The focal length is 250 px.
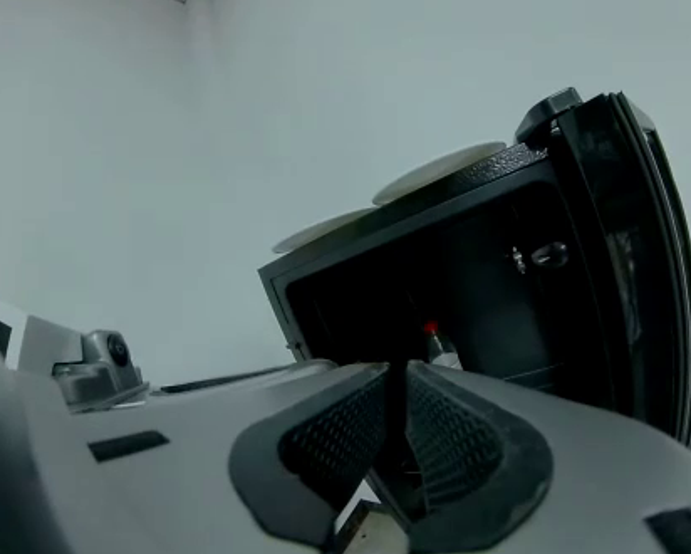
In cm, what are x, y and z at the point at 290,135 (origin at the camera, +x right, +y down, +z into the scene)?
(-17.1, -40.0, 66.9)

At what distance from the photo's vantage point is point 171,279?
72.3cm

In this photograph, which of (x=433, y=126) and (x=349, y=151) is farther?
(x=349, y=151)

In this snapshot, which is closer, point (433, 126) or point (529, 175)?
point (529, 175)

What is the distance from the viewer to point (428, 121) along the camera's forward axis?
466 mm

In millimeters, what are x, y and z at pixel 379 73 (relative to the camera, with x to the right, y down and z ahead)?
(63, -489, 491)

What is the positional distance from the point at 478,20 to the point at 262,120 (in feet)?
2.199

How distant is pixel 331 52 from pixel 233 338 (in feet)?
2.996

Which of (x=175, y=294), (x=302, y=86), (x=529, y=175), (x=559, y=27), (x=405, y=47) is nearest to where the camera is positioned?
(x=529, y=175)

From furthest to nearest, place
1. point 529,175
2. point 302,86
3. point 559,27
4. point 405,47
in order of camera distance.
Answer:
point 302,86
point 405,47
point 559,27
point 529,175

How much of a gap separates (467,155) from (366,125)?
0.466 m

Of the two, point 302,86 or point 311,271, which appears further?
point 302,86

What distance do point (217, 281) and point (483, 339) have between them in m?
0.822

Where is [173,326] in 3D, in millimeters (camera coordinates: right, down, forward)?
(-498, 151, 698)

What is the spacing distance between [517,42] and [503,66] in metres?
0.065

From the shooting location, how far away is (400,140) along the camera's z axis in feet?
1.683

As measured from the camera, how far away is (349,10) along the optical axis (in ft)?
1.573

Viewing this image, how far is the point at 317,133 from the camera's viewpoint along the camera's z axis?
62.3 centimetres

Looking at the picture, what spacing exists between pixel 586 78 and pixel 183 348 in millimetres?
1180

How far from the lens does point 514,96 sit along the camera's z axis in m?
0.352

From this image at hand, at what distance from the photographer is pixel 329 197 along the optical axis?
651 mm

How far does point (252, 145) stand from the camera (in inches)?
29.65

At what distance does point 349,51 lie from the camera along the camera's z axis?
515mm
